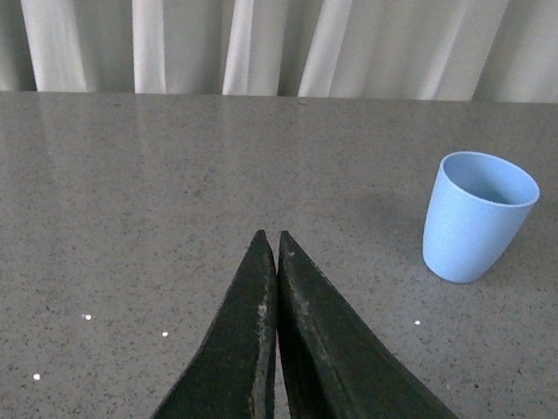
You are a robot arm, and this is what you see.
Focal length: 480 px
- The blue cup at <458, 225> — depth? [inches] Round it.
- 15 inches
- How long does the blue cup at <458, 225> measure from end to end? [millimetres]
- 116 millimetres
